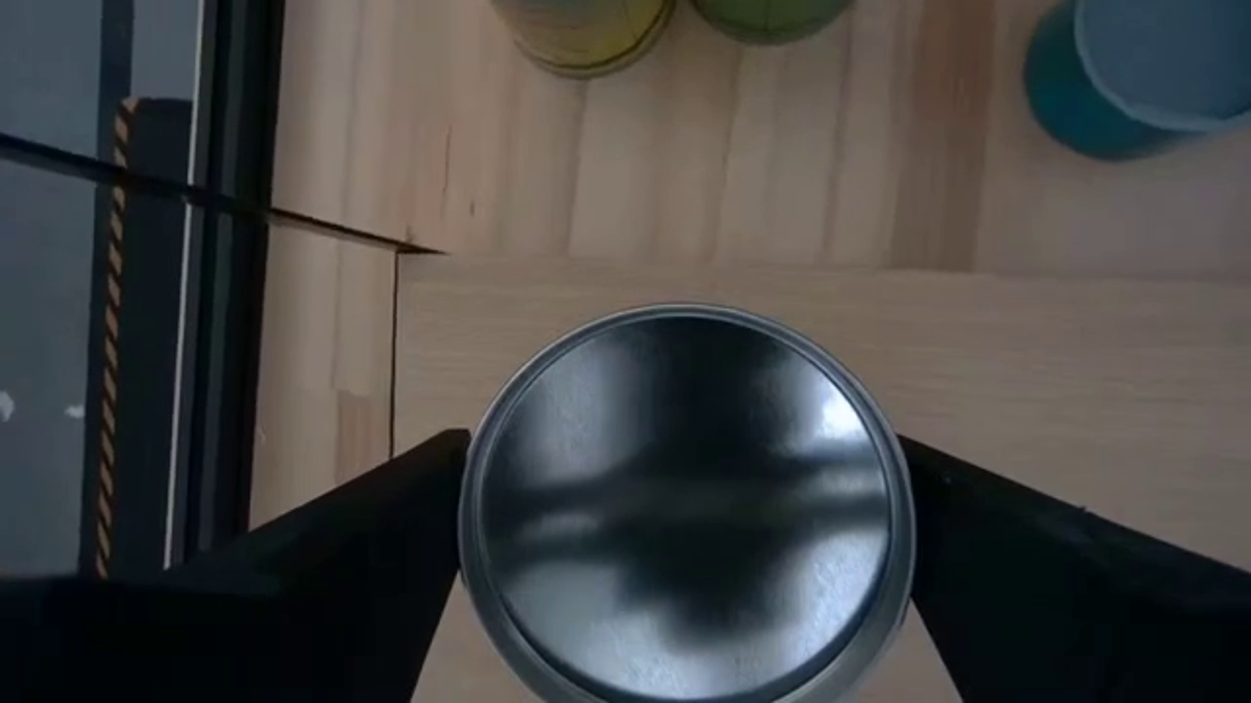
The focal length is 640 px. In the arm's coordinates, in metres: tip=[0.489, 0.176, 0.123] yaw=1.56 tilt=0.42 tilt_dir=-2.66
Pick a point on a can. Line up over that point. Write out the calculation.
Can: pixel (683, 496)
Where the gripper would land: (688, 468)
Gap right in the picture ≈ 0.002 m
Gap up in the picture ≈ -0.001 m
Picture right, in the arm's axes = (cos(yaw), sin(yaw)) = (cos(1.56), sin(1.56)) = (0.011, 1.000)
Picture up, in the arm's axes = (-sin(yaw), cos(yaw)) = (-1.000, 0.011)
Move = gap right * picture right + gap up * picture up = 0.002 * (0.011, 1.000) + (-0.001) * (-1.000, 0.011) = (0.001, 0.002) m
Goal = tip + move = (0.489, 0.176) + (0.001, 0.002) = (0.490, 0.178) m
Distance to move = sqrt(0.001^2 + 0.002^2) = 0.002 m
Lined up already (within 0.02 m)? 0.002 < 0.02, so yes
